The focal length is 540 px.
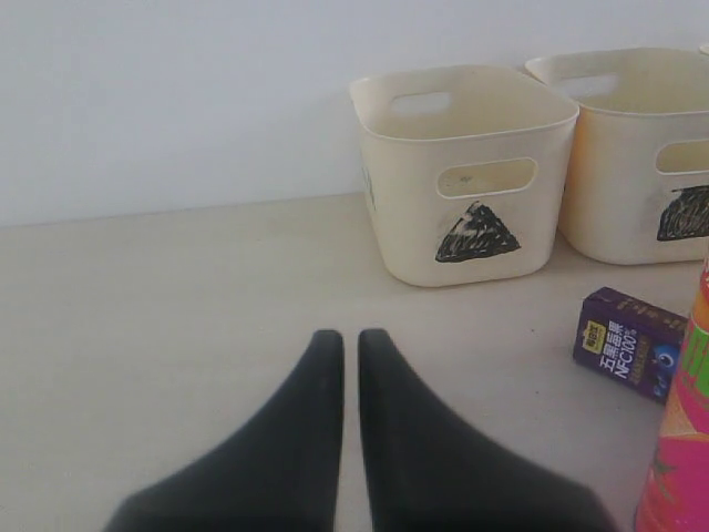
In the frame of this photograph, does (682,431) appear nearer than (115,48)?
Yes

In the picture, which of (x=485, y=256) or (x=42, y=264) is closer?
(x=485, y=256)

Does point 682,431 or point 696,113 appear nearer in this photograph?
point 682,431

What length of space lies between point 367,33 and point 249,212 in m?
0.246

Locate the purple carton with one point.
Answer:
(629, 345)

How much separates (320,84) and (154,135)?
20.2cm

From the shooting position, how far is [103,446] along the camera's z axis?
358 millimetres

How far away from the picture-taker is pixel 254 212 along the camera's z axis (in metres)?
0.663

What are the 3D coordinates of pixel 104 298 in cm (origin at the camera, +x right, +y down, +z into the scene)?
(-23.1, 5.3, 51.2)

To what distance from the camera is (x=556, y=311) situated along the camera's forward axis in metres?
0.454

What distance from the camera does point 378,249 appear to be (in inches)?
22.15

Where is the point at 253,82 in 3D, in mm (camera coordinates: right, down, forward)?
(-112, -178, 614)

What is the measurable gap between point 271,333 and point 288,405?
0.370 metres

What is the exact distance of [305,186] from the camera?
0.689 m

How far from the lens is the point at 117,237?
0.621 metres

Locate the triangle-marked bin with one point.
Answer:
(465, 167)

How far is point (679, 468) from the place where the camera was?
22.4cm

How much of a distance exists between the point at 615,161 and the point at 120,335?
433mm

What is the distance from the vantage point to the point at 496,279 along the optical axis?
0.500 metres
